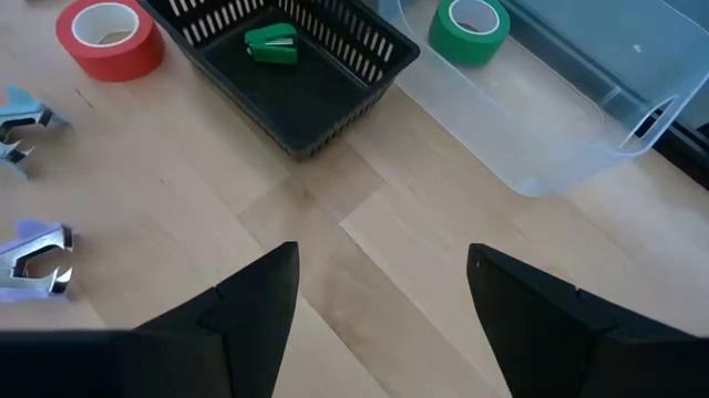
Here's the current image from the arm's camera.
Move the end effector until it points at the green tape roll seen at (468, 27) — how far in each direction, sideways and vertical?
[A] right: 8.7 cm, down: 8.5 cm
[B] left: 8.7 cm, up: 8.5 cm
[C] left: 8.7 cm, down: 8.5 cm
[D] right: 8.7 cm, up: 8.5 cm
[D] right: 8.7 cm, up: 8.5 cm
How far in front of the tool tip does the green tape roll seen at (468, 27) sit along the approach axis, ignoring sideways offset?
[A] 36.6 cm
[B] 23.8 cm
[B] 23.8 cm
